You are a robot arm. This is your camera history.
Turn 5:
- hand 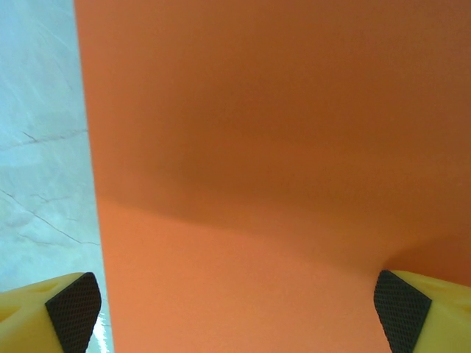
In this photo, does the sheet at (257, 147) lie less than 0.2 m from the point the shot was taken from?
Yes.
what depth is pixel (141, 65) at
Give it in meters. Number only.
0.098
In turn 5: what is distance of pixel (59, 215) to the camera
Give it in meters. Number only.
0.137
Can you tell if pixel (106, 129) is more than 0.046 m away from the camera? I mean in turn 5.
Yes.
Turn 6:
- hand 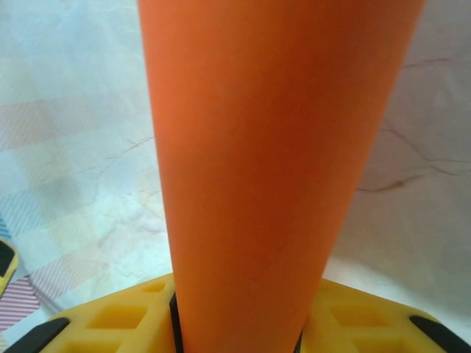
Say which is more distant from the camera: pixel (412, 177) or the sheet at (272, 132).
pixel (412, 177)
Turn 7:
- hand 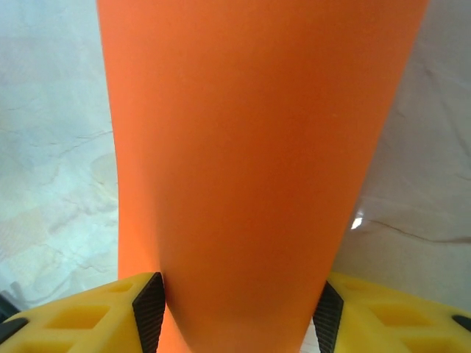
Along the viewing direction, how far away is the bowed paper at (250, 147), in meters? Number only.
0.077
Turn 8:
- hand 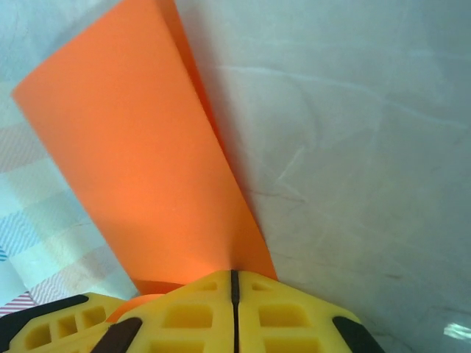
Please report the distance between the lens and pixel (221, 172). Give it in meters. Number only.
0.075
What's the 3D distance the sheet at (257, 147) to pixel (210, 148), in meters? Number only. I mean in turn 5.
0.017
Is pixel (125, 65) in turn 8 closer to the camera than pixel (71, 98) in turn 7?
Yes.
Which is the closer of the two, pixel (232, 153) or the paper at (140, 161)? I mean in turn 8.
pixel (232, 153)
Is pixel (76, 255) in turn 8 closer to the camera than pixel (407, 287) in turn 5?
No.
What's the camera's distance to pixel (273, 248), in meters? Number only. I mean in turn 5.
0.102
